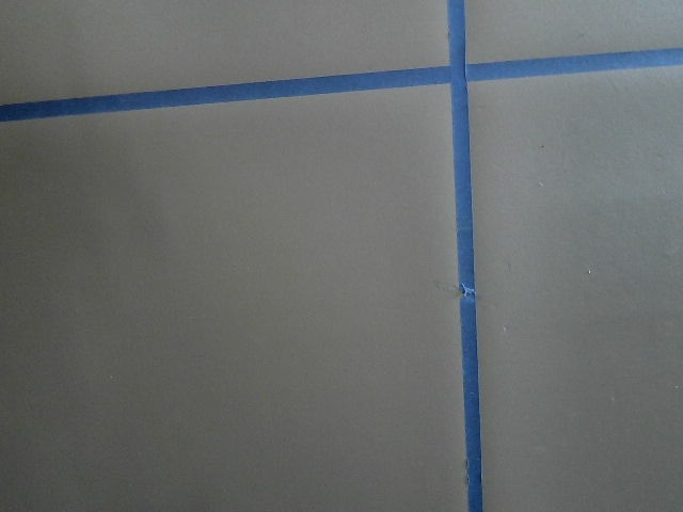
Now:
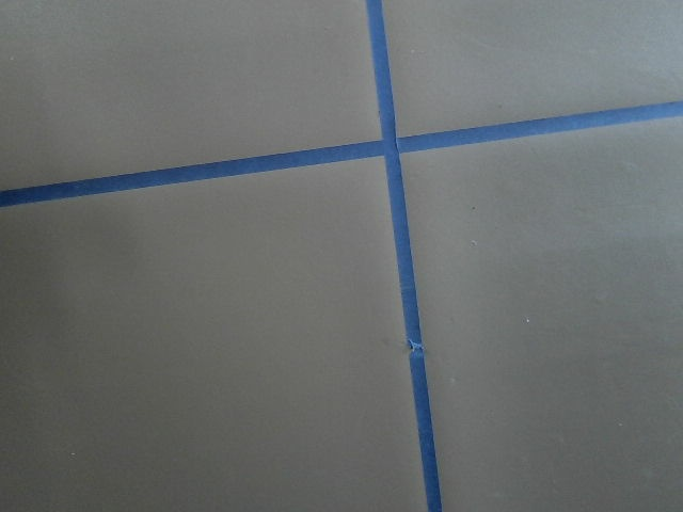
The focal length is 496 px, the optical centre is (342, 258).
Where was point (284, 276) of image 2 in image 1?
[334, 209]
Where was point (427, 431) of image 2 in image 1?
[472, 379]
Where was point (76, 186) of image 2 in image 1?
[122, 99]
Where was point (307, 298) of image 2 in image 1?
[358, 233]
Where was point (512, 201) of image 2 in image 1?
[586, 141]
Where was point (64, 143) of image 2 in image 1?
[111, 52]
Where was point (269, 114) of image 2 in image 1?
[329, 31]
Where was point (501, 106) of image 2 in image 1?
[583, 34]
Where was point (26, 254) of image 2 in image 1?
[68, 169]
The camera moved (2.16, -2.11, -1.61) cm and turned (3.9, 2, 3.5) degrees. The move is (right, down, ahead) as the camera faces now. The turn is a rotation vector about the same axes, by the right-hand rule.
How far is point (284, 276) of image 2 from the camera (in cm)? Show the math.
Match in image 1: (334, 209)
Lens distortion: small
Corrected for the turn = (334, 209) rotated by (-3.9, -2, -3.5) degrees = (315, 244)
Parallax in y = 244 - 276 = -32 px
Pixels from centre = 244 - 258 = -14 px
Depth = (focal length * move down - pixels from centre * move ahead) / parallax = (496 * (-2.11) - (-14) * (-1.61)) / (-32) = (-1046.56 - 22.54) / (-32) = -1069.1 / (-32) = 33.4 cm
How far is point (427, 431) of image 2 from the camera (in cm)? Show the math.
Match in image 1: (472, 379)
Lens distortion: small
Corrected for the turn = (472, 379) rotated by (-3.9, -2, -3.5) degrees = (464, 406)
Parallax in x = 464 - 427 = 37 px
Pixels from centre = 464 - 342 = 122 px
Depth = (focal length * move right - pixels from centre * move ahead) / parallax = (496 * 2.16 - 122 * (-1.61)) / 37 = (1071.36 - (-196.42)) / 37 = 1267.78 / 37 = 34.3 cm
